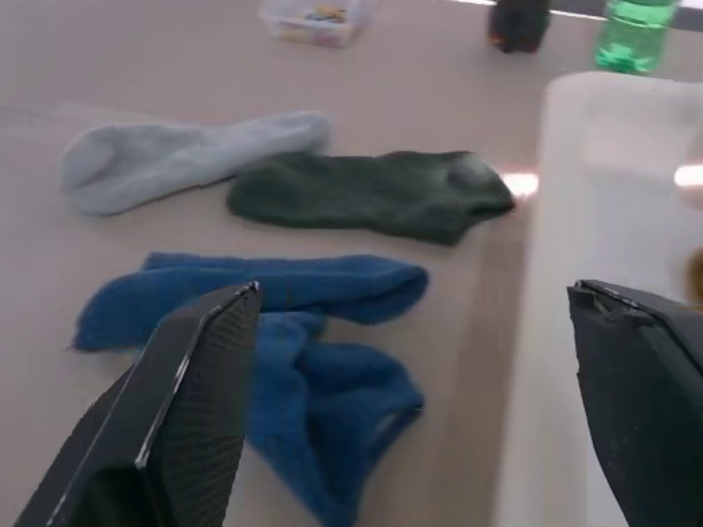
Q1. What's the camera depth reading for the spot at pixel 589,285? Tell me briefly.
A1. Somewhere near 9.5cm.

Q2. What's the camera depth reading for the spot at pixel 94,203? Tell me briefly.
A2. Somewhere near 34.6cm.

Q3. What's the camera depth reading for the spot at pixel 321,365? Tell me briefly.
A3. Somewhere near 23.0cm.

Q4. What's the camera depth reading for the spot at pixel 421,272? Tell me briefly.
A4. Somewhere near 27.5cm.

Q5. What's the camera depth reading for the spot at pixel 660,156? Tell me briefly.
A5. Somewhere near 27.8cm.

